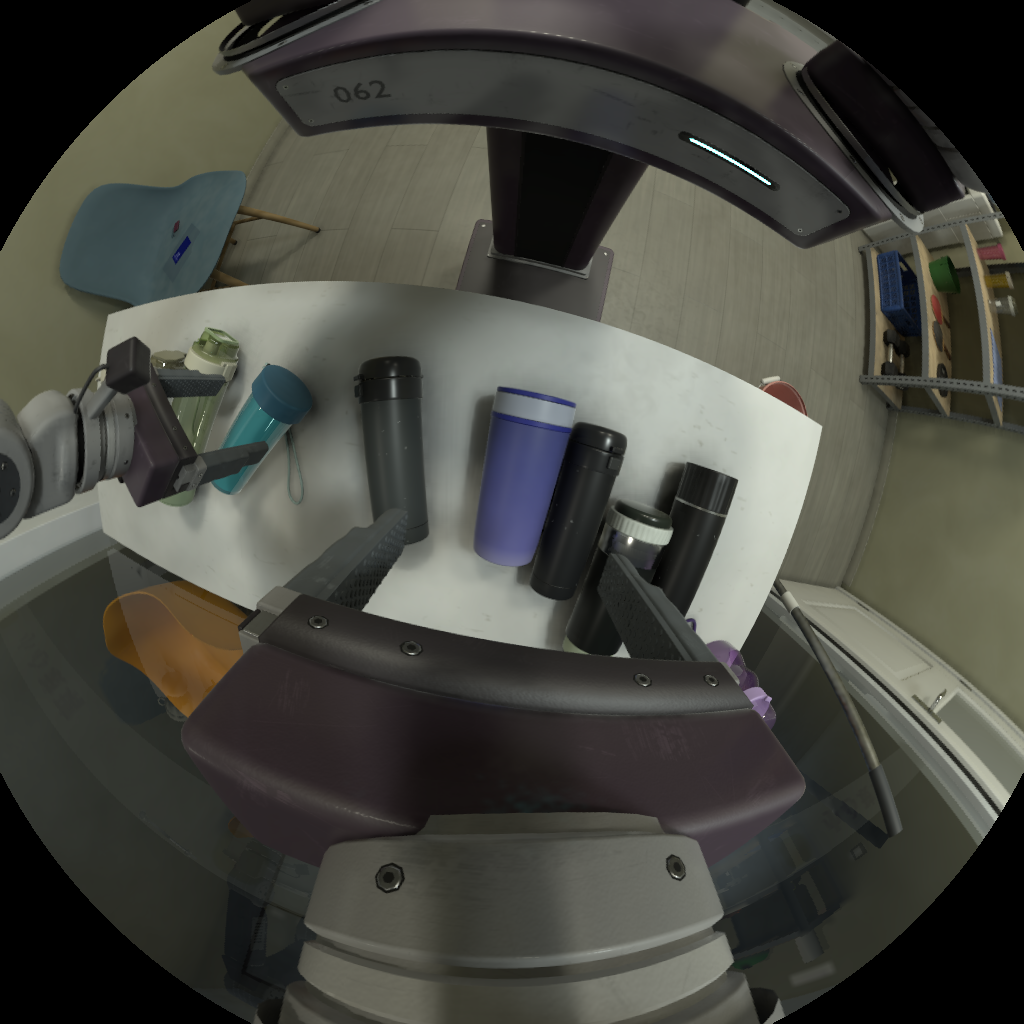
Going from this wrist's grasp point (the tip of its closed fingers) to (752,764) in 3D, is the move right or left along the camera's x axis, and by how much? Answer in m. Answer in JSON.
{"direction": "right", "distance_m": 0.048}

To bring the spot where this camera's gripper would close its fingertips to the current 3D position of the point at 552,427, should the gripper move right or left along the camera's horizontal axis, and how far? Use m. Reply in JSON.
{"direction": "right", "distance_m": 0.040}

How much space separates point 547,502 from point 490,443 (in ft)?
0.268

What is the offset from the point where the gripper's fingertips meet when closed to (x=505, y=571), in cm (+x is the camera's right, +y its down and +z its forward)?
(-0.5, 5.2, 24.4)

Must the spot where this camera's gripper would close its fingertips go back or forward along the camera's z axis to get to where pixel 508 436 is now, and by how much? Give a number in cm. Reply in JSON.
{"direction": "forward", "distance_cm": 12.6}

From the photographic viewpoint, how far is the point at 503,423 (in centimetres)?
31.1

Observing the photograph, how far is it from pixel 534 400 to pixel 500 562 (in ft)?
0.537

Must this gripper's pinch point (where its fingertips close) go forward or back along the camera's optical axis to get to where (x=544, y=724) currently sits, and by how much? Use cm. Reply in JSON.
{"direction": "back", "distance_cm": 13.4}

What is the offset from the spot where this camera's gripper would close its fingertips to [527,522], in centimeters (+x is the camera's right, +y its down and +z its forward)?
(1.8, -1.2, 15.4)

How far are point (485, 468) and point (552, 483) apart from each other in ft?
0.222

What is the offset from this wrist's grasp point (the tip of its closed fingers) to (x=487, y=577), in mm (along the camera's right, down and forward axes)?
(-28, 60, 246)

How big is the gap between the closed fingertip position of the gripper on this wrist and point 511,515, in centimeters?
14.9

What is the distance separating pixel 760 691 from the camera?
0.353 metres

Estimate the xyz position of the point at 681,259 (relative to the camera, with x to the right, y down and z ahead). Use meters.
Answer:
(0.629, -0.937, 0.936)

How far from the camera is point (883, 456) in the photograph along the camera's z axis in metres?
1.126

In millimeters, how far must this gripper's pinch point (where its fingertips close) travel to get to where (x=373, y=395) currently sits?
221

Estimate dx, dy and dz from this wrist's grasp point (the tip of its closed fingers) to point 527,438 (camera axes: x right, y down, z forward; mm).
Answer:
(17, -88, 122)

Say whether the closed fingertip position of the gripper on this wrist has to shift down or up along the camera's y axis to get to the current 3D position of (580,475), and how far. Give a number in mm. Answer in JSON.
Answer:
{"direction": "up", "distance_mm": 59}

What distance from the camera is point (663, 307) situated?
0.995 meters

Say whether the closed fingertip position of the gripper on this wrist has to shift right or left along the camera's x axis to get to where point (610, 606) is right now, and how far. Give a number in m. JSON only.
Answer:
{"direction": "right", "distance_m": 0.053}
